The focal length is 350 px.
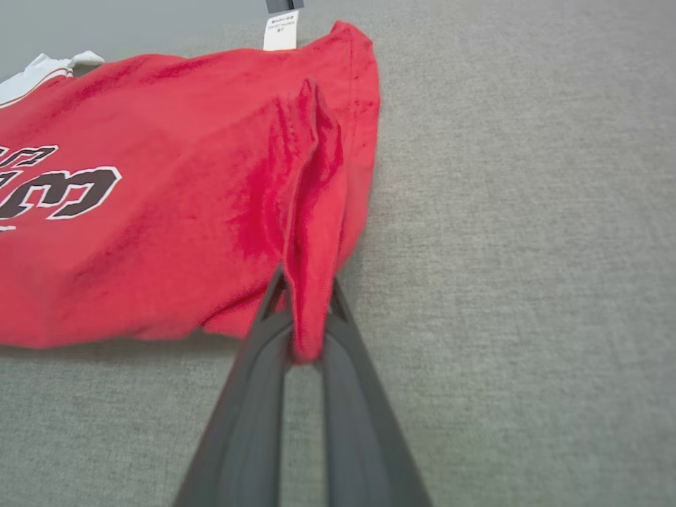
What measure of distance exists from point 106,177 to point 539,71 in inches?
9.94

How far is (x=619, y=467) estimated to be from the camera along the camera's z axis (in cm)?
10.3

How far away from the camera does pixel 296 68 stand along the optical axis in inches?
8.41

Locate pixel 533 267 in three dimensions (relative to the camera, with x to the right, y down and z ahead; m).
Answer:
(0.075, 0.005, 0.137)

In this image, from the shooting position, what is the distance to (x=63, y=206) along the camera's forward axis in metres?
0.168

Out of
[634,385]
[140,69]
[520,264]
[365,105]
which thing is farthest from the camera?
[140,69]

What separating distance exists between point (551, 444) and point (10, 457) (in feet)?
0.639

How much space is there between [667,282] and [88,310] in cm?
21.7

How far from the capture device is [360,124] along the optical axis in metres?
0.184

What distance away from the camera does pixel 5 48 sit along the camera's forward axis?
624mm

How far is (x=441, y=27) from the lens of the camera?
247 millimetres

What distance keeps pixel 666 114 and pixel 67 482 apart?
0.308 meters

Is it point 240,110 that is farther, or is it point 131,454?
point 240,110

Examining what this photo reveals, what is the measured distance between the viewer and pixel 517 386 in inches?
4.60

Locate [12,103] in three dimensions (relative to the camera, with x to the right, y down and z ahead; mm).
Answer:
(-275, -127, 257)

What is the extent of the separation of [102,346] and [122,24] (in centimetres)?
71.9

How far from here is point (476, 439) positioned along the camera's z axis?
0.111m

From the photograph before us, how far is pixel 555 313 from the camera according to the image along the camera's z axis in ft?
0.419

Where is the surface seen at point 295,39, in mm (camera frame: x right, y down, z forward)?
(-30, -153, 239)

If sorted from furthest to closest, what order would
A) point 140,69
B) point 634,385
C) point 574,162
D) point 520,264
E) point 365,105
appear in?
1. point 140,69
2. point 365,105
3. point 574,162
4. point 520,264
5. point 634,385

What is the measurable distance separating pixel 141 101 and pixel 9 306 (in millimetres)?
151

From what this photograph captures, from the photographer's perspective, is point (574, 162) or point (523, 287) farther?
point (574, 162)

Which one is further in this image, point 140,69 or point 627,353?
point 140,69
